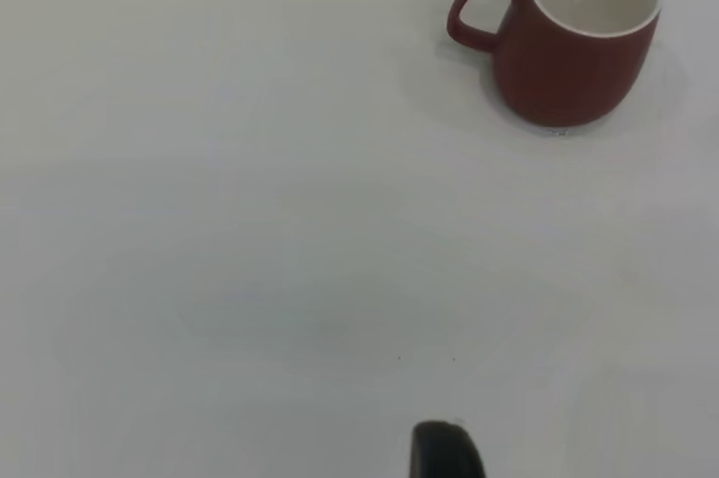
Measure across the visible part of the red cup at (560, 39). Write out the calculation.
True size ≈ 13.0 cm
Edges: (455, 39), (651, 39)
Apparent size = 651 − 455 = 196 px
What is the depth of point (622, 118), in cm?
57.5
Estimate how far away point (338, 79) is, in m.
0.591
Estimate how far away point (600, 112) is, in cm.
55.4
